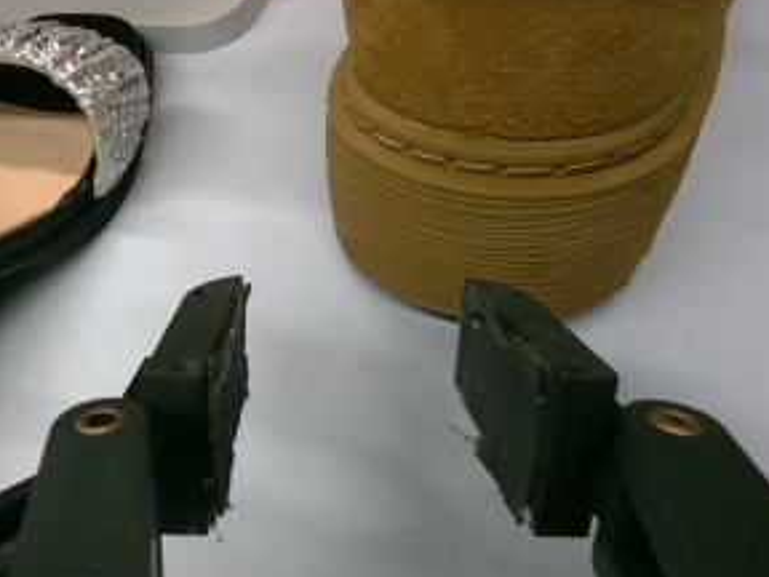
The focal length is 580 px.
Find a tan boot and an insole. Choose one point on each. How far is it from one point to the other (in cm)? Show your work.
Tan boot: at (527, 76), depth ≈ 10.1 cm
Insole: at (6, 156), depth ≈ 19.3 cm
Offset in the image plane ≈ 13.9 cm
Depth offset = 19.3 - 10.1 = 9.2 cm
Straight-line distance = sqrt(offset in the image plane^2 + depth offset^2) = sqrt(13.9^2 + 9.2^2) = 16.7 cm
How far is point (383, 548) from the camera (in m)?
0.119
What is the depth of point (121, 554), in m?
0.050
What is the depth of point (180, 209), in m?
0.188
